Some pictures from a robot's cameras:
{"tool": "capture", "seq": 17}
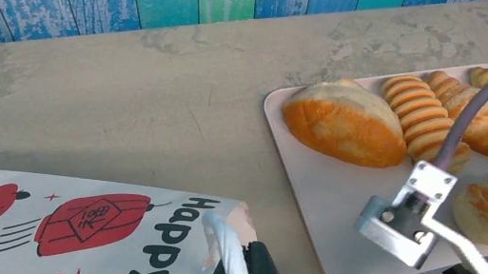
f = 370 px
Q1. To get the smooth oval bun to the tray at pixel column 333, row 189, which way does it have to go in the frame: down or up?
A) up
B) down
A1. B)

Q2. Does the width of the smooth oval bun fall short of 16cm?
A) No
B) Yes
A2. B)

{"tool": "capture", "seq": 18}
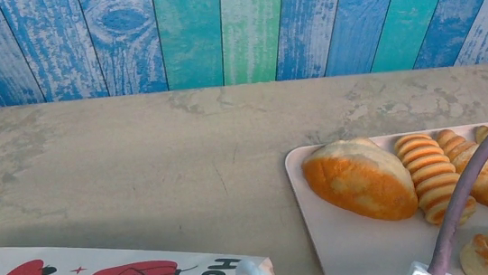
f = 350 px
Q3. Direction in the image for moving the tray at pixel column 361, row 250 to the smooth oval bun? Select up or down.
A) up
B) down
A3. A)

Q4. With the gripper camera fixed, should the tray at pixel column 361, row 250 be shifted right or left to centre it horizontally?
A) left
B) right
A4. A)

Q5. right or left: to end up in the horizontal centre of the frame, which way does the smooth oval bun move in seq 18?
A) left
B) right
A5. A)

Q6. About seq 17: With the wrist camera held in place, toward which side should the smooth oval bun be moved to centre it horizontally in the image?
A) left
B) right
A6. A)

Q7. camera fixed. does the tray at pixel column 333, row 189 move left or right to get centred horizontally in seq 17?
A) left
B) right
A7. A)

